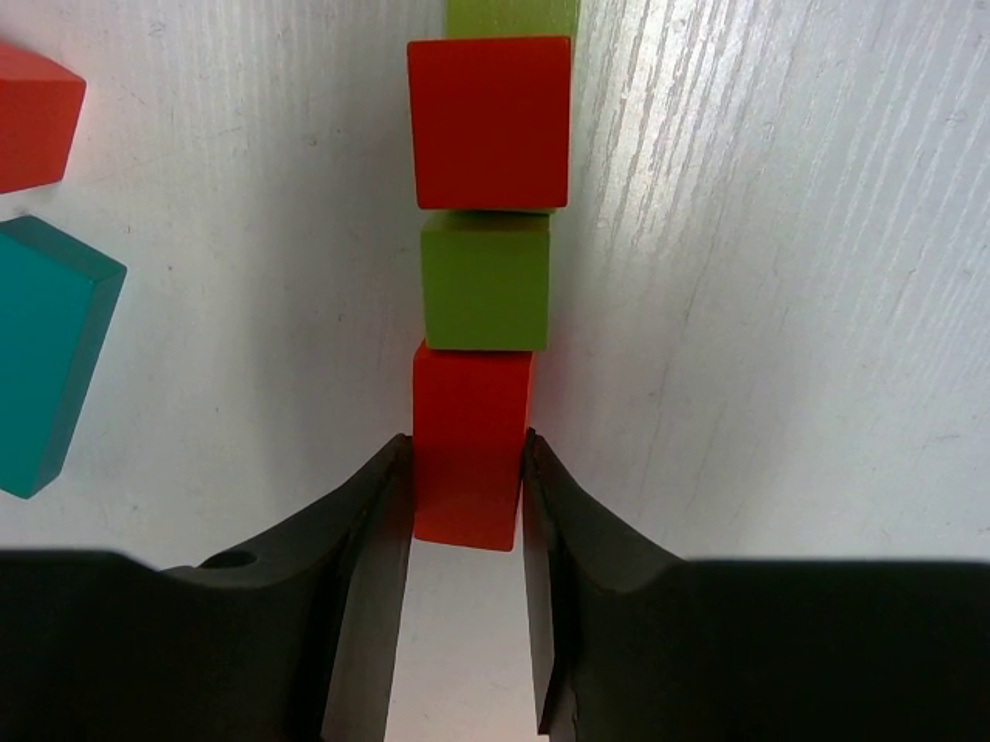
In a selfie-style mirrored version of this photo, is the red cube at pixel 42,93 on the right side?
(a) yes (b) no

(a) yes

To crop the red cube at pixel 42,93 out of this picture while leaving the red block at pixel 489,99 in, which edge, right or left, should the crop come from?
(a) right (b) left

(b) left

